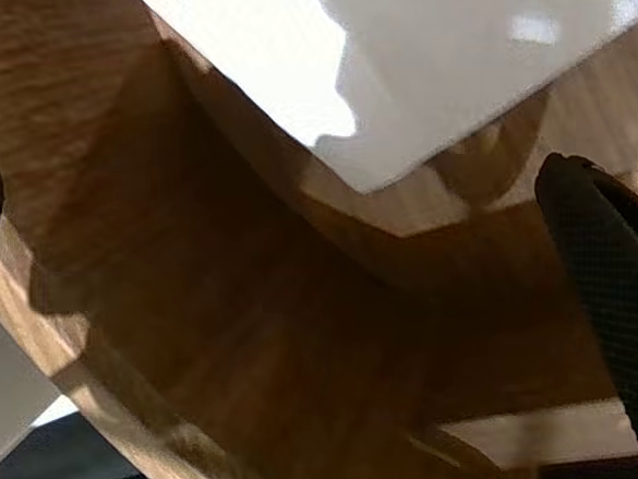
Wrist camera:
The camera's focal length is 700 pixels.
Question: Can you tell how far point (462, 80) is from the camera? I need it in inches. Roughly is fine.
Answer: That's 5 in.

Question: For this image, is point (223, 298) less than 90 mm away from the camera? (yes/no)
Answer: no

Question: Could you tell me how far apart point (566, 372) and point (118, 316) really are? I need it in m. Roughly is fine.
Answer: Roughly 0.11 m.

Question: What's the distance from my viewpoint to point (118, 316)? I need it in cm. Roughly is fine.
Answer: Somewhere near 16 cm.

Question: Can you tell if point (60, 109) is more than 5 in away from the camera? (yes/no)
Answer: yes

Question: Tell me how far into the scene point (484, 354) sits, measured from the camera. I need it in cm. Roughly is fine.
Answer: Point (484, 354) sits about 20 cm away.

